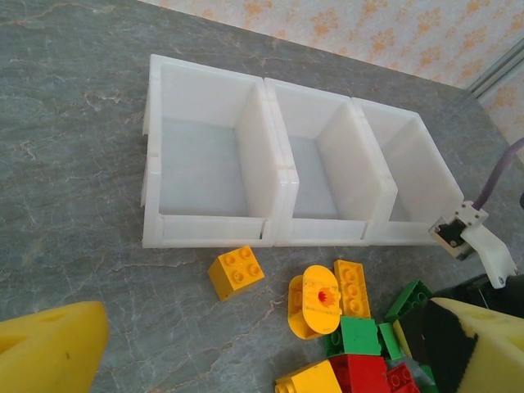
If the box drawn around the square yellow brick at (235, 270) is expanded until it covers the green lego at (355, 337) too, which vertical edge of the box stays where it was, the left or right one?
left
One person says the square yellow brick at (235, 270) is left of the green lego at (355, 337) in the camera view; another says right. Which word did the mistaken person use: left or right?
right
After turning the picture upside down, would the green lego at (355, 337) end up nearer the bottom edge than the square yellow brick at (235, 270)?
no
